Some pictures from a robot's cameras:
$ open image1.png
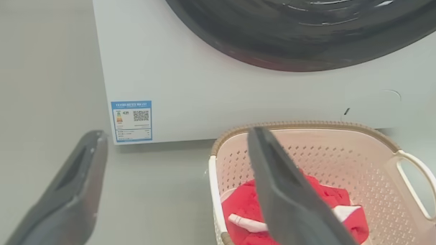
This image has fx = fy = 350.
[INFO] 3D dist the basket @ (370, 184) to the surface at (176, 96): 35 cm
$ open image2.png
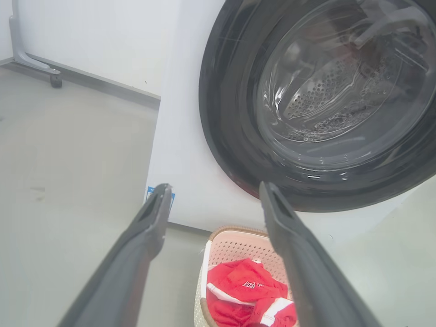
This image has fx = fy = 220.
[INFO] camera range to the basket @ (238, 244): 54 cm
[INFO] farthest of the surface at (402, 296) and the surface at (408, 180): The surface at (402, 296)
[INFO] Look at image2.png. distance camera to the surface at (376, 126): 40 cm
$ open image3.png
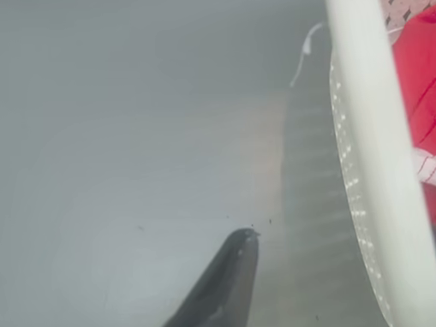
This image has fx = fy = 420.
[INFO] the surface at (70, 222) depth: 26 cm
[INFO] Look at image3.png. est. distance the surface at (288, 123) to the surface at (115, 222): 11 cm
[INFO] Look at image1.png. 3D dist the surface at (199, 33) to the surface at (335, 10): 18 cm
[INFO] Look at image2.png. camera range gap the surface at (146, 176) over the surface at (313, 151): 29 cm
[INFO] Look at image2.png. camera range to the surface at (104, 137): 85 cm
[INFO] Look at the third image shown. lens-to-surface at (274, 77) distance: 26 cm
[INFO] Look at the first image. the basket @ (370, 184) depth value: 60 cm
